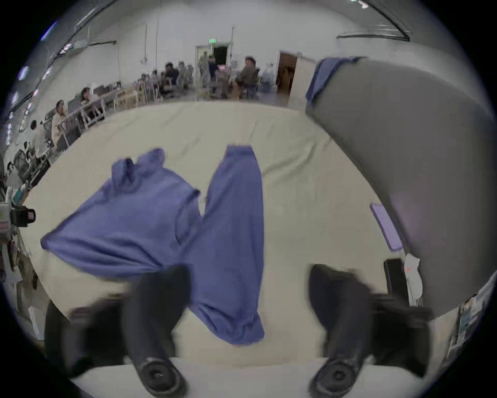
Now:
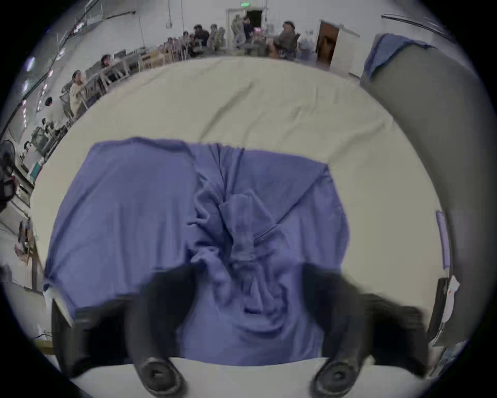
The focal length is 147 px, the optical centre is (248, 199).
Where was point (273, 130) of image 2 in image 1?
[212, 168]
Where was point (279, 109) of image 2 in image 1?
[219, 151]
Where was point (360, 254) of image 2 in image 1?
[269, 242]
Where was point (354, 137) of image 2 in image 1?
[278, 162]
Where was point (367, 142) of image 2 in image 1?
[291, 163]
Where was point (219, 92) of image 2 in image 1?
[179, 140]
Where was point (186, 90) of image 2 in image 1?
[156, 137]
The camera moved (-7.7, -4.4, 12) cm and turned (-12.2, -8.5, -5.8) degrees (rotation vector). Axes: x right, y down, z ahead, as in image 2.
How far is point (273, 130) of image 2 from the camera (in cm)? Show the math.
Match in image 1: (212, 168)
Lens distortion: too large to triangulate
Depth: about 25.1 cm
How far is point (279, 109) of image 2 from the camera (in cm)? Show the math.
Match in image 1: (219, 151)
Lens distortion: too large to triangulate
Depth: about 29.1 cm
